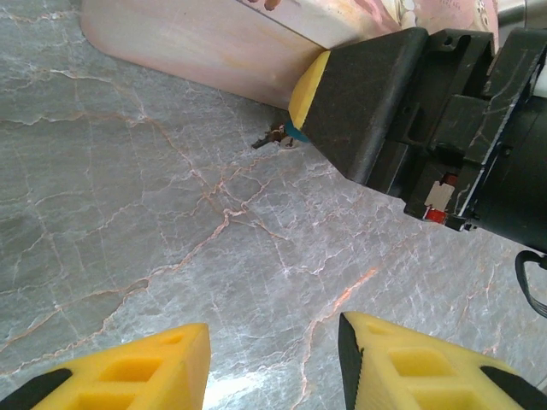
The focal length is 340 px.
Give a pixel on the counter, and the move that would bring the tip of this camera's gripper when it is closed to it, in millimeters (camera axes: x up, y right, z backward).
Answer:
(171,239), offset (18, -50, -74)

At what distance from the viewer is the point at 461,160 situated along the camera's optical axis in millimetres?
111

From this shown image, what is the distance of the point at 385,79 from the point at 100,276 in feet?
0.47

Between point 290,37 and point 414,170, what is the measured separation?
0.07m

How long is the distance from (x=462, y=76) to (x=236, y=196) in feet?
0.40

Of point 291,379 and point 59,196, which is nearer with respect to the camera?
point 59,196

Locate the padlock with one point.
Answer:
[295, 132]

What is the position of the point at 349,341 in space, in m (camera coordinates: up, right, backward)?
(-0.033, 0.019, -0.081)

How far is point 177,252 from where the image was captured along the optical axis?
169 mm

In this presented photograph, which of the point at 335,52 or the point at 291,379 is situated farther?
the point at 291,379

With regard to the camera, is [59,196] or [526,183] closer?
[526,183]

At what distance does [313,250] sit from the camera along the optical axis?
0.22 metres

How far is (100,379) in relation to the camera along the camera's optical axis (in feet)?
0.21

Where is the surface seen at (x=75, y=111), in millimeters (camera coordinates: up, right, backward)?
(42, -86, -147)

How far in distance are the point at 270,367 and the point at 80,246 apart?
124 mm

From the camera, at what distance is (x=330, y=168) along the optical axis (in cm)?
23.9

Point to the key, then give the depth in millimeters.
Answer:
(272,139), 210 millimeters

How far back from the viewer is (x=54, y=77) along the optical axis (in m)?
0.14

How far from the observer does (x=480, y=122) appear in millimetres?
103

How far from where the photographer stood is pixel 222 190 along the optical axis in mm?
187
